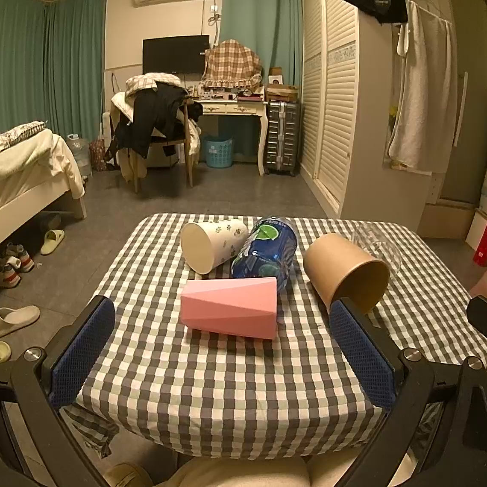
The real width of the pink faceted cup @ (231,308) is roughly 5.8 cm.
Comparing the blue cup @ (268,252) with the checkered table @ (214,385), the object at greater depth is the blue cup.
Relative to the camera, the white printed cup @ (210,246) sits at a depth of 33.3 cm.
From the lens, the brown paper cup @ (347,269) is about 25.1 cm away.
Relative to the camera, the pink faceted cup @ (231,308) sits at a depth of 24.1 cm.
